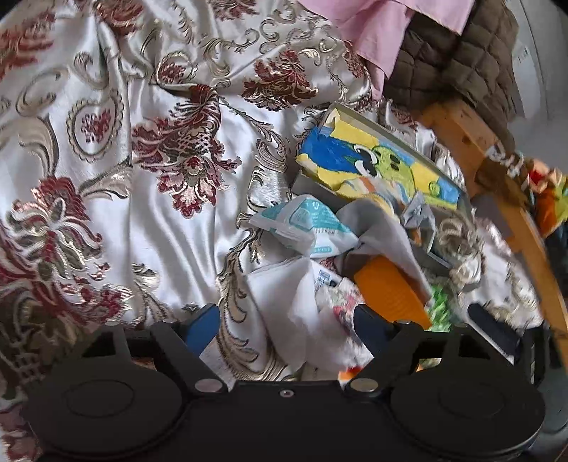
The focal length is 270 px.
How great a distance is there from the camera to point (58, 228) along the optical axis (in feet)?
0.363

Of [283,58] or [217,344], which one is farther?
[283,58]

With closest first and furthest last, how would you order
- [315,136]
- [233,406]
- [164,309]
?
[233,406] < [164,309] < [315,136]

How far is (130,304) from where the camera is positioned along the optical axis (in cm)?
13.5

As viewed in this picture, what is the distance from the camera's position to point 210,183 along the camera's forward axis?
0.216 m

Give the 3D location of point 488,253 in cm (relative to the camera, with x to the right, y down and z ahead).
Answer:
(40.2, 1.5, 42.1)

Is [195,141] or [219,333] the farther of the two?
[195,141]

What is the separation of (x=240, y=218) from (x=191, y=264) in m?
0.084

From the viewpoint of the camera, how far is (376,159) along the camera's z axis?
452 mm

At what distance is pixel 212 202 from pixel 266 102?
28.4cm

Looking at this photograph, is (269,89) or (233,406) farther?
(269,89)

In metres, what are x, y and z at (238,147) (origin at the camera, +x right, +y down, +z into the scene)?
(-0.058, -0.116, 0.297)

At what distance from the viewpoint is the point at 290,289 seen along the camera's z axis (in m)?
0.183

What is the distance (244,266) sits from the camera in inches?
8.43

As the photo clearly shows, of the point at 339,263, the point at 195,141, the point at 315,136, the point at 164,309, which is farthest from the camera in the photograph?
the point at 315,136

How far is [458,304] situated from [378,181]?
0.211 meters

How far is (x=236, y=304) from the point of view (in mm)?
195

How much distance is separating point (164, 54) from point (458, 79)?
0.707 meters

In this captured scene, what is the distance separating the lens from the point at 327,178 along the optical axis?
1.135ft

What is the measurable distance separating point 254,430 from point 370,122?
52.7 cm

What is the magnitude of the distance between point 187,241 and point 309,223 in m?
0.094

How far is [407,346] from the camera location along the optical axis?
0.075m

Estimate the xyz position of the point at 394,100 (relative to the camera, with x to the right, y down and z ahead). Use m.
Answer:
(0.328, -0.444, 0.678)
